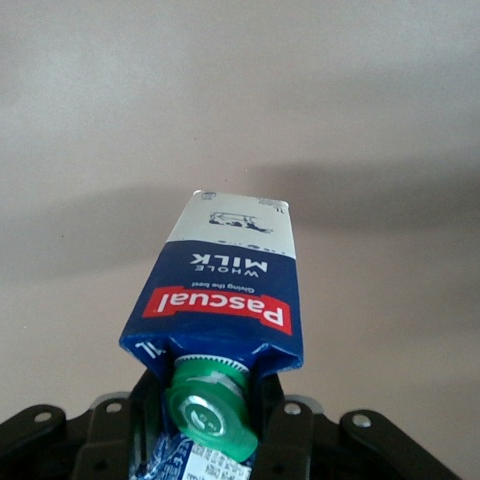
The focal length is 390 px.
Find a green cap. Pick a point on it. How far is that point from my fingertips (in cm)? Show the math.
Where the fingertips would meet: pixel (212, 390), depth ≈ 16.4 cm
Green cap: pixel (206, 394), depth ≈ 12.5 cm
Forward = object depth − fingertip depth = 12.5 − 16.4 = -3.9 cm
Right of the fingertips ≈ 0.0 cm
Down from the fingertips ≈ -1.4 cm
Distance = √(forward² + right² + down²) = √((-3.9)² + 0.0² + (-1.4)²) = 4.1 cm
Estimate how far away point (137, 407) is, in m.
0.121
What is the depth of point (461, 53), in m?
0.400
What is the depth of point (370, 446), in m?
0.098
